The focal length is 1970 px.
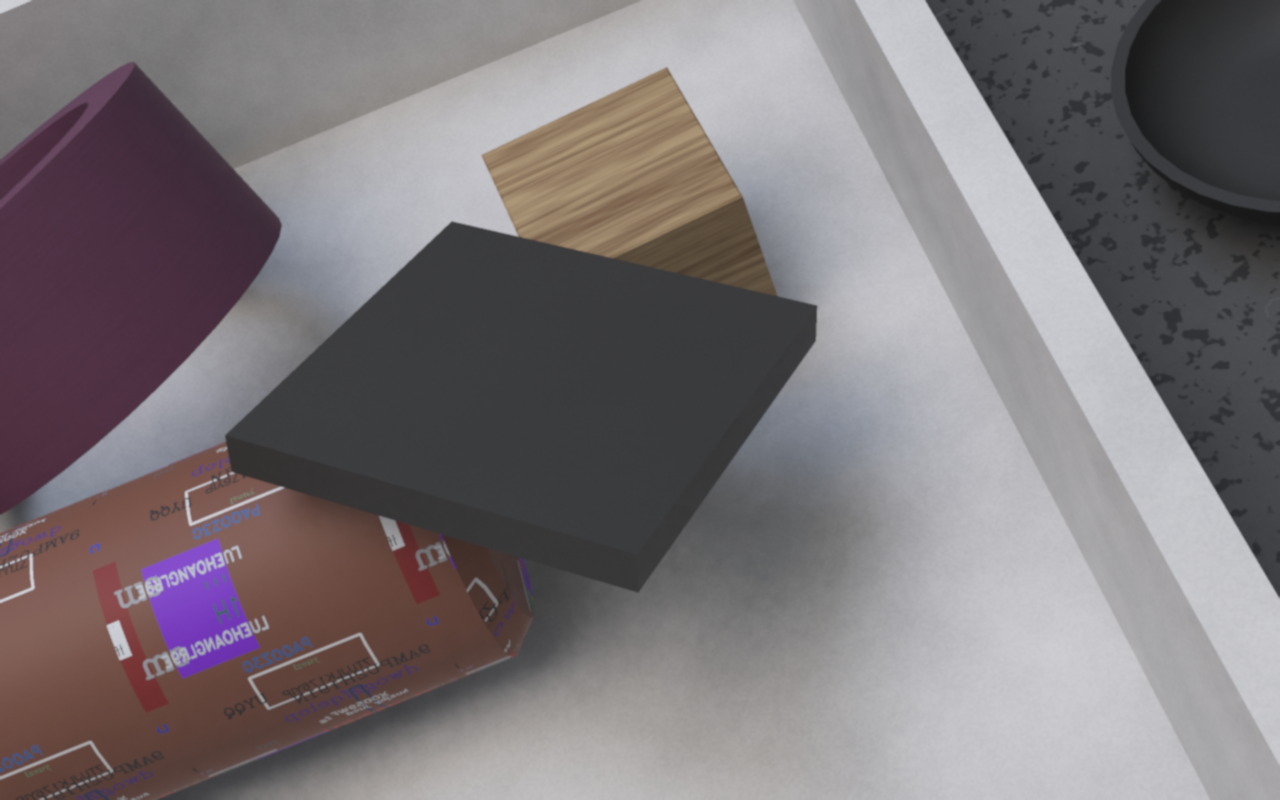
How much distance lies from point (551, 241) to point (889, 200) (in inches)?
3.50

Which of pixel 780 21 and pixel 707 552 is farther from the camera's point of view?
pixel 780 21

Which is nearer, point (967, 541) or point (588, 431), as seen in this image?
point (588, 431)

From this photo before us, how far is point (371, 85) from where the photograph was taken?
522mm

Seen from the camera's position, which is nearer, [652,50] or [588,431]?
[588,431]

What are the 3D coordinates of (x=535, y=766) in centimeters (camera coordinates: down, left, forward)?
(7.4, 2.1, 39.8)

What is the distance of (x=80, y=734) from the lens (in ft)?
1.231

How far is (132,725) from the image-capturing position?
376mm

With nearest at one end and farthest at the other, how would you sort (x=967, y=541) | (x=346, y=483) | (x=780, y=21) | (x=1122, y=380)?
(x=1122, y=380)
(x=346, y=483)
(x=967, y=541)
(x=780, y=21)

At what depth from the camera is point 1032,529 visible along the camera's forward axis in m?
0.398

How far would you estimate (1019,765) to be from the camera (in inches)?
14.55

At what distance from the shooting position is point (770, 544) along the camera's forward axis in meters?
0.413

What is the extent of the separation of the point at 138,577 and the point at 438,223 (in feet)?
0.497

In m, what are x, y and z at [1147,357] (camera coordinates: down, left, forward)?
(-0.009, -0.108, 0.419)

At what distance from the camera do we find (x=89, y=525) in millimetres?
385

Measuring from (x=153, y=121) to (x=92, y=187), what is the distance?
27 mm

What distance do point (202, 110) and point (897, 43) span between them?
0.207 metres

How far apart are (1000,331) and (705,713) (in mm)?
96

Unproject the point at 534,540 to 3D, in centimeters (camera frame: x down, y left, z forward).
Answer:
(2.4, 1.8, 33.6)

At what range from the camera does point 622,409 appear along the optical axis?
1.182 ft

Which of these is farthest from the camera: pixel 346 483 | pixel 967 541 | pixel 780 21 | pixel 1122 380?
pixel 780 21

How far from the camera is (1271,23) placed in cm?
45.5

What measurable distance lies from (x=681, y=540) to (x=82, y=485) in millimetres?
155
